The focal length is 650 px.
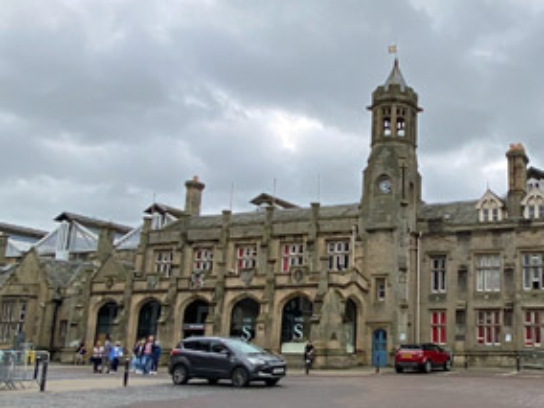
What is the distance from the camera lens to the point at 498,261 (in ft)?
112

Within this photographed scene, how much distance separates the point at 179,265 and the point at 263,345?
11492mm

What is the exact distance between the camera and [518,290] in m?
32.9

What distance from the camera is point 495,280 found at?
34093 mm

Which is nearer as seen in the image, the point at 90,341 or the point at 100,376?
the point at 100,376

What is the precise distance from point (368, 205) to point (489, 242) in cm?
781

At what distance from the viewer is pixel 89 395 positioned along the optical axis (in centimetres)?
1897

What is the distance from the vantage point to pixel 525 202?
3416 centimetres

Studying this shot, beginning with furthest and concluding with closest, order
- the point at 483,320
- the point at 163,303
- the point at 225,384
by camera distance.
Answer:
1. the point at 163,303
2. the point at 483,320
3. the point at 225,384

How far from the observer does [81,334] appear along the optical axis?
145ft

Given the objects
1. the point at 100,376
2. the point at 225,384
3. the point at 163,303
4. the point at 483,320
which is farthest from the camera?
the point at 163,303

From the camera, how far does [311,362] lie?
3160 cm

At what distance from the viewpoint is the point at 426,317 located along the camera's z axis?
3586 cm

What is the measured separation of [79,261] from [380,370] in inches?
1227

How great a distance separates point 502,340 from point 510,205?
7.71m

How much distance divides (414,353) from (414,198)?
11.8 metres

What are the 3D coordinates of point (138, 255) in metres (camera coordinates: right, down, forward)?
(-8.23, 3.48, 47.25)

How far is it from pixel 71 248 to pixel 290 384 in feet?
133

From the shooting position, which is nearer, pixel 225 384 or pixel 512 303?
pixel 225 384

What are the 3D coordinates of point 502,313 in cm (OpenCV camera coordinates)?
(1235, 591, 3329)

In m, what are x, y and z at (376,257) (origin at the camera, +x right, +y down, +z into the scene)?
(6.06, 3.09, 37.34)

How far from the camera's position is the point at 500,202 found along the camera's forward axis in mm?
35068

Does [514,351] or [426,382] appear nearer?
[426,382]
